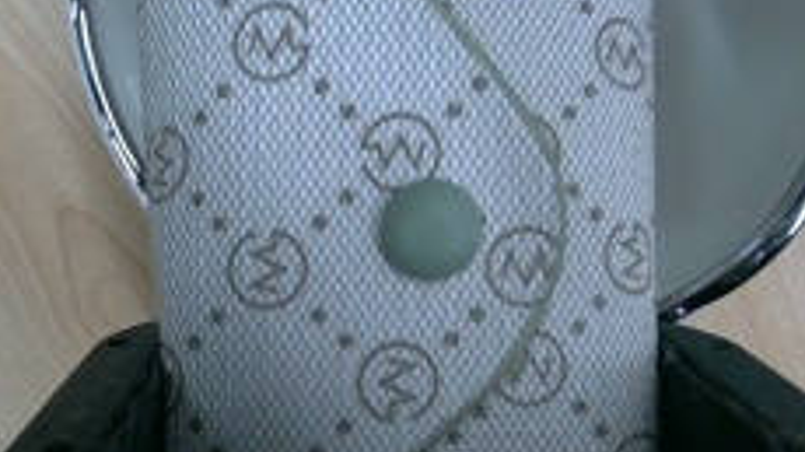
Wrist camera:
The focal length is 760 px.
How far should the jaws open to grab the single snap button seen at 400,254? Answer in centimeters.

Approx. 1.1 cm

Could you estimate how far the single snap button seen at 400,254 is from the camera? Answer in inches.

Approx. 3.2 in

